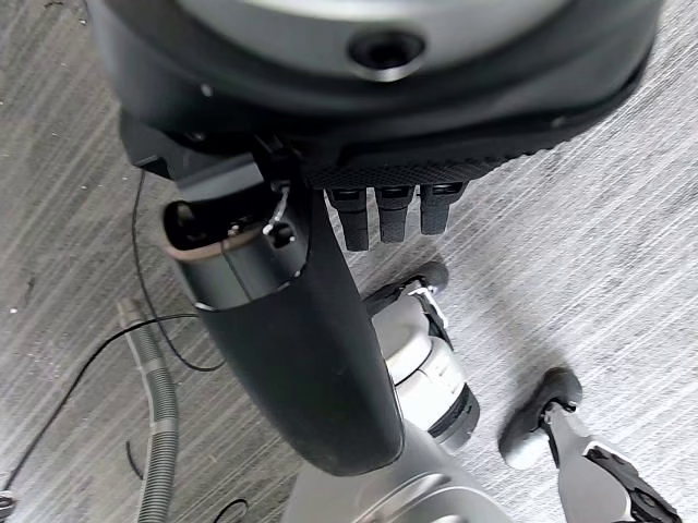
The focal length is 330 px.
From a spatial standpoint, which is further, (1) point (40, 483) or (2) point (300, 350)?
(1) point (40, 483)

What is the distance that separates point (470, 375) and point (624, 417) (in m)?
0.260

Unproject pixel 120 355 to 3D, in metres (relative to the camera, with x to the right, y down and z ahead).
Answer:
(-0.470, 0.174, 0.680)

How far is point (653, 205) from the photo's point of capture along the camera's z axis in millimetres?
509

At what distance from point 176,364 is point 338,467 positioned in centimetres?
67.9

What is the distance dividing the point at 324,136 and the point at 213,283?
0.032 meters

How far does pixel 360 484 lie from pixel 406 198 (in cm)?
13.8

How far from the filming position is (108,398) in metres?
0.698

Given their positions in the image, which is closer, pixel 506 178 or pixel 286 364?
pixel 286 364

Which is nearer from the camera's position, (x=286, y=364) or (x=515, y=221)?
(x=286, y=364)

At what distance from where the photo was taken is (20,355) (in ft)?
2.401

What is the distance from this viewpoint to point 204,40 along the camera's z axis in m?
0.040

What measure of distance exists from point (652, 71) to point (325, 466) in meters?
0.704

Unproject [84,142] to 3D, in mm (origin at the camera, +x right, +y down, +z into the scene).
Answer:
(-513, -251, 640)

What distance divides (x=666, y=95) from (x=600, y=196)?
17.1 centimetres

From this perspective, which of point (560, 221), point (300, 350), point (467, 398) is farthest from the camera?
point (560, 221)

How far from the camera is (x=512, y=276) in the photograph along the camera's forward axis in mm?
553

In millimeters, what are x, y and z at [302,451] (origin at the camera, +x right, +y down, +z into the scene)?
(-12, 46, 84)

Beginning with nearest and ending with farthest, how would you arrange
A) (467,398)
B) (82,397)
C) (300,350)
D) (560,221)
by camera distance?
(300,350), (467,398), (560,221), (82,397)

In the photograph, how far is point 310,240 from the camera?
0.209 ft

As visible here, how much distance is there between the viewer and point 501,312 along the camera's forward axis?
56.4 centimetres

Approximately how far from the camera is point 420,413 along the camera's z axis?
0.796 ft

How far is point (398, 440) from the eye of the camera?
0.311 feet
